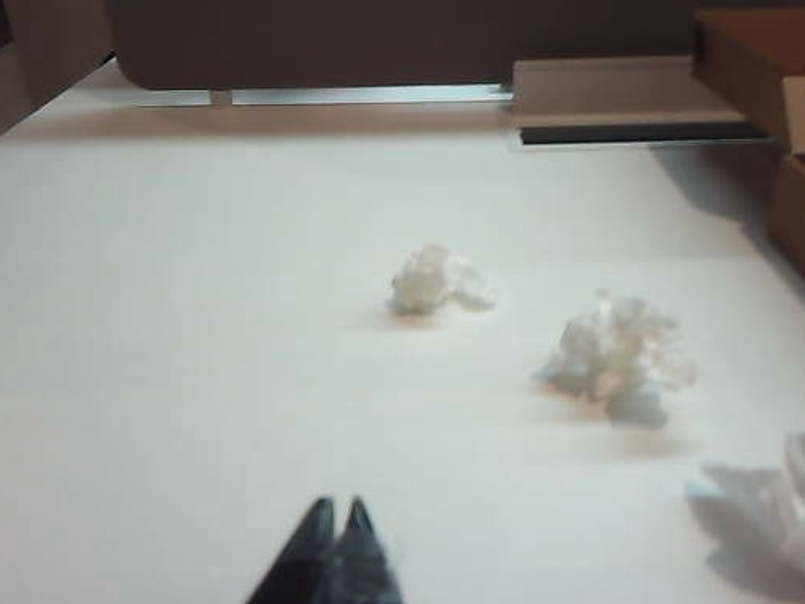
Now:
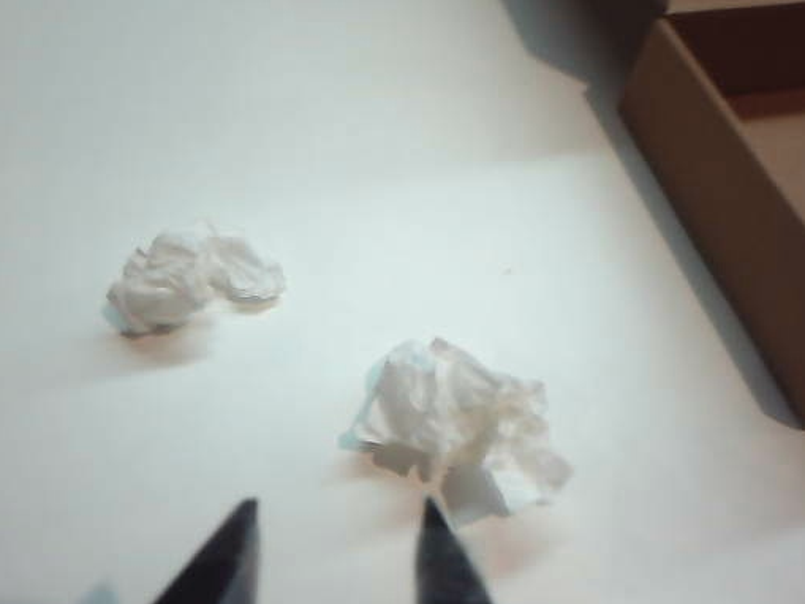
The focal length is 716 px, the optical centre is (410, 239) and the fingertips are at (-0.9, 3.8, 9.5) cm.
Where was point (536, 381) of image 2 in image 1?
[673, 320]
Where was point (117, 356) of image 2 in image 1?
[386, 322]
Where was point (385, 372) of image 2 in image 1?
[566, 327]
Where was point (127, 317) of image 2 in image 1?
[400, 293]
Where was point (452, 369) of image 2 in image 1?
[612, 305]
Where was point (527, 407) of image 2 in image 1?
[665, 333]
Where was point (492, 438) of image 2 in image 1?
[639, 349]
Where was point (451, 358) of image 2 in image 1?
[611, 299]
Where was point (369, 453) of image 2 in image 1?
[552, 384]
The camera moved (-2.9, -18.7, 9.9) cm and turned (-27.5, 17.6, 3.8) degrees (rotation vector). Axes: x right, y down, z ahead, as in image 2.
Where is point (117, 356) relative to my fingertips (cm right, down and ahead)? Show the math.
Same point in image 1: (386, 322)
Lens distortion: small
Corrected for the turn = (386, 322) rotated by (27.5, -17.6, -3.8) degrees = (136, -33)
Shift in y = -33 - 356 = -389 px
Pixels from centre = -33 - 239 = -272 px
Depth = (focal length * move down - pixels from centre * move ahead) / shift = (716 * (-18.7) - (-272) * 9.9) / (-389) = (-13389.2 - (-2692.8)) / (-389) = -10696.4 / (-389) = 27.5 cm
Right of the camera = (x - centre x) * depth / focal length = (117 - 410) * 27.5 / 716 = -11.3 cm
Down from the camera = (y - centre y) * depth / focal length = (356 - 239) * 27.5 / 716 = 4.5 cm
From the fingertips = (right, down, depth) - fingertips = (-11.3, 4.5, 27.5) - (-0.9, 3.8, 9.5) = (-10.4, 0.7, 18.0) cm
Is that point where the fingertips would close? no
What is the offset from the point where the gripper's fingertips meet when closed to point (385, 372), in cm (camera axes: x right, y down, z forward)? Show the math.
Same point in image 1: (566, 327)
Lens distortion: small
Corrected for the turn = (566, 327) rotated by (27.5, -17.6, -3.8) degrees = (336, -33)
Shift in y = -33 - 372 = -405 px
Pixels from centre = -33 - 239 = -272 px
Depth = (focal length * move down - pixels from centre * move ahead) / shift = (716 * (-18.7) - (-272) * 9.9) / (-405) = (-13389.2 - (-2692.8)) / (-405) = -10696.4 / (-405) = 26.4 cm
Right of the camera = (x - centre x) * depth / focal length = (385 - 410) * 26.4 / 716 = -0.9 cm
Down from the camera = (y - centre y) * depth / focal length = (372 - 239) * 26.4 / 716 = 4.9 cm
From the fingertips = (right, down, depth) - fingertips = (-0.9, 4.9, 26.4) - (-0.9, 3.8, 9.5) = (0.0, 1.1, 16.9) cm
Is that point where the fingertips would close? no
